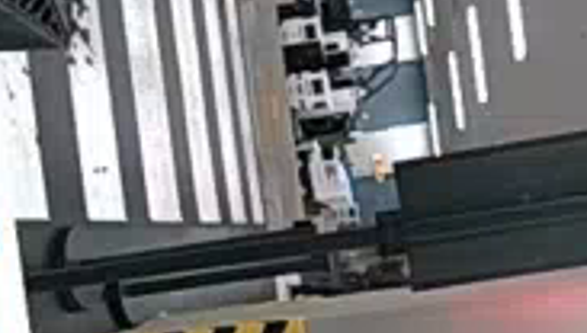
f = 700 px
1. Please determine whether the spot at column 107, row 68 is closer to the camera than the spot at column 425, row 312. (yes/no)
no
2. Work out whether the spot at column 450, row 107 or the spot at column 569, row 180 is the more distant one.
the spot at column 450, row 107
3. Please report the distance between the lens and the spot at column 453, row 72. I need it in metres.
9.07 m
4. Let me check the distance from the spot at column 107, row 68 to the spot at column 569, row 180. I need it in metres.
2.21 m
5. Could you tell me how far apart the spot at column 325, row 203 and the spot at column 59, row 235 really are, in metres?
6.95 m
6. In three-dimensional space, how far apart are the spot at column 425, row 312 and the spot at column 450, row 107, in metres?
7.22 m
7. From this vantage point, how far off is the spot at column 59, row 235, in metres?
2.48 m
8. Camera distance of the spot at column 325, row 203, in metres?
9.30 m
